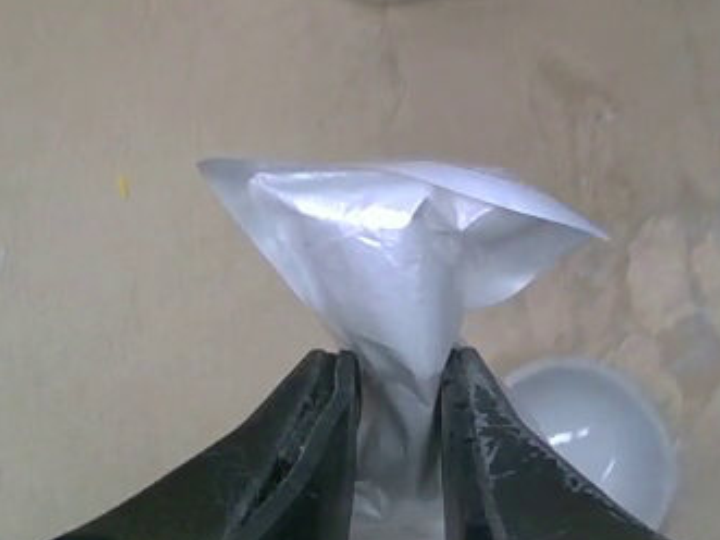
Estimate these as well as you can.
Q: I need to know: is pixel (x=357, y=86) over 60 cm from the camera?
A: No
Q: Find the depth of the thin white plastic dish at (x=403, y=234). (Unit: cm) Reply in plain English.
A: The thin white plastic dish at (x=403, y=234) lies at roughly 13.1 cm from the camera.
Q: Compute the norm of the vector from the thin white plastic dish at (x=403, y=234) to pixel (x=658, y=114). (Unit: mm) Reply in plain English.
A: Measured point to point, the thin white plastic dish at (x=403, y=234) and pixel (x=658, y=114) are 244 mm apart.
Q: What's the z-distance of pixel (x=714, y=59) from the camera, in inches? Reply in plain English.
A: Along the camera's viewing axis, pixel (x=714, y=59) is 13.8 in out.
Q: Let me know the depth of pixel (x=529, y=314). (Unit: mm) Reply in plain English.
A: Pixel (x=529, y=314) lies at roughly 321 mm from the camera.
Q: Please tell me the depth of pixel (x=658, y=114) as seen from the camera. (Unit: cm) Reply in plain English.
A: From the viewpoint of this photo, pixel (x=658, y=114) is 34.3 cm away.
